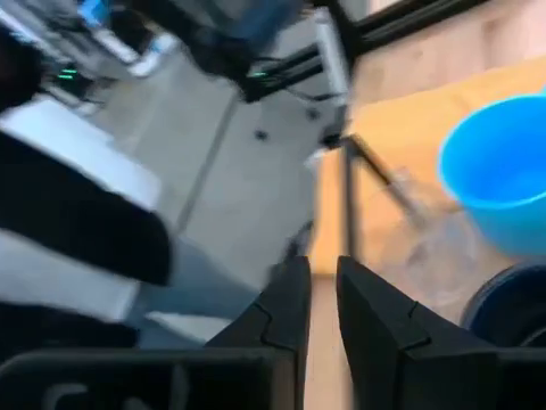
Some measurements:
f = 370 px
(1) I'd like the distance from the camera to the spot at 185,126. No need to be exact.
Solution: 123 inches.
(2) Which lies at the greater depth: the spot at 249,126 or the bright blue mug at 523,171?
Solution: The spot at 249,126.
(3) Which one is closer up, the spot at 241,148 or the spot at 342,181?
Solution: The spot at 342,181.
(4) How much distance separates the camera from the spot at 220,227? No need to be exact.
Solution: 84 inches.
(5) The spot at 539,205 — depth? No need to be exact.
Solution: 8 inches.
